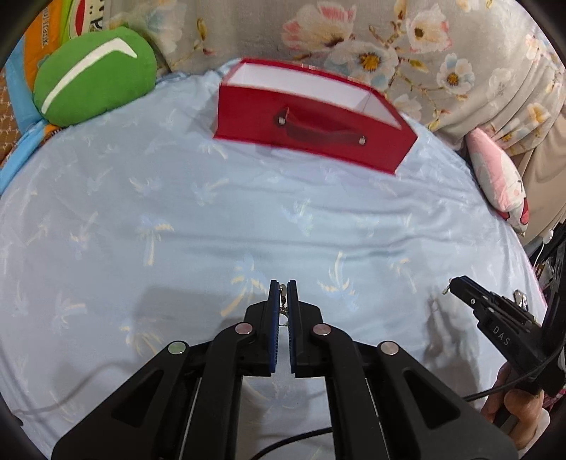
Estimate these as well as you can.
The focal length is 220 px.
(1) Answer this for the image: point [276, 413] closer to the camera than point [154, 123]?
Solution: Yes
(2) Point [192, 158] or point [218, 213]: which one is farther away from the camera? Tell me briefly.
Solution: Looking at point [192, 158] and point [218, 213], the one further back is point [192, 158].
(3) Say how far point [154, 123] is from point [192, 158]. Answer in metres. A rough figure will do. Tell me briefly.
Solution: The direct distance between point [154, 123] and point [192, 158] works out to 0.15 m.
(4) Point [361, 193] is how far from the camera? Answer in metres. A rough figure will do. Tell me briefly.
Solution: From where the picture was taken, point [361, 193] is about 0.29 m away.
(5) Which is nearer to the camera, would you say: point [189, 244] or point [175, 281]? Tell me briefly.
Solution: Of point [189, 244] and point [175, 281], nearest the camera position is point [175, 281].
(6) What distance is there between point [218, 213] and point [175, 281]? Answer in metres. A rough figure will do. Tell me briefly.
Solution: Straight-line distance, point [218, 213] to point [175, 281]: 0.08 m.
